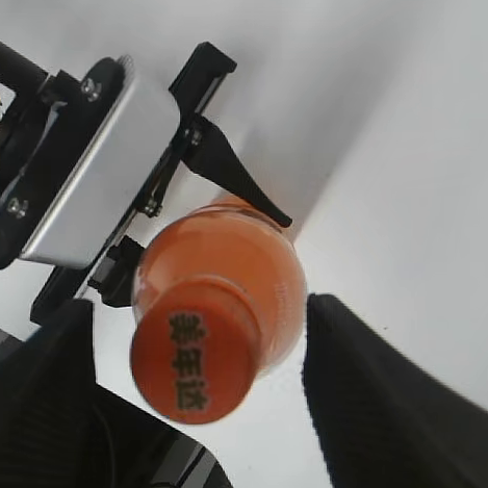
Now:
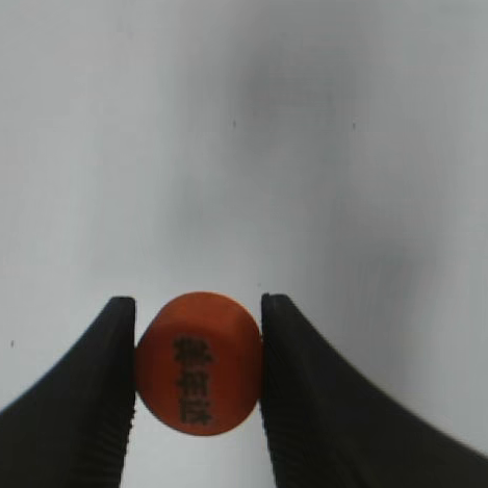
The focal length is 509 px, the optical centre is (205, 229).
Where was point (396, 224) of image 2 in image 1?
out of view
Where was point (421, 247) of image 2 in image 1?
out of view
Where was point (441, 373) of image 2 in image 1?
out of view
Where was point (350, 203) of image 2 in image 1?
out of view
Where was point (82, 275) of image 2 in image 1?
[433, 326]
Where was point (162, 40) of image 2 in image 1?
out of view
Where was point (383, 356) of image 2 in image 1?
out of view
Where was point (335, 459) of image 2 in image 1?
on the gripper
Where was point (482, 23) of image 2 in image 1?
out of view
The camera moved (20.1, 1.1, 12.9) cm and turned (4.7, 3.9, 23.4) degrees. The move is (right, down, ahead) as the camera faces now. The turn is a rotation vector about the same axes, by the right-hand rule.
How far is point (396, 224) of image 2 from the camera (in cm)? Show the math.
Match in image 1: out of view, so can't triangulate
Depth by eye: about 21.3 cm
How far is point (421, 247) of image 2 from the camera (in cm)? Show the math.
Match in image 1: out of view, so can't triangulate
Depth by eye: about 21.3 cm
